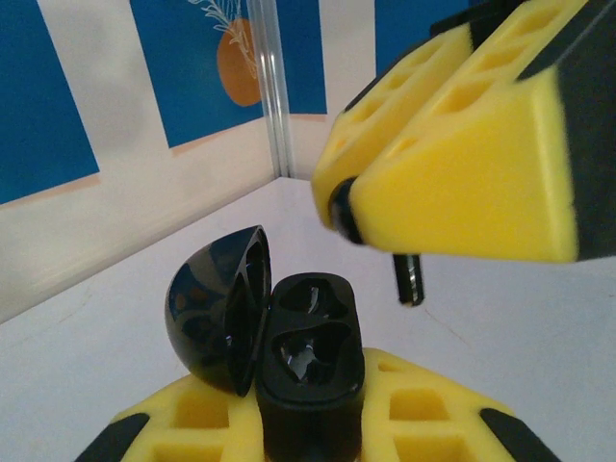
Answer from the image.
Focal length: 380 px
length estimate for the lid	3.3 cm
nearer the camera, the lid or the metal post	the lid
the lid_width	2.2 cm
estimated depth of the black charging case	8.1 cm
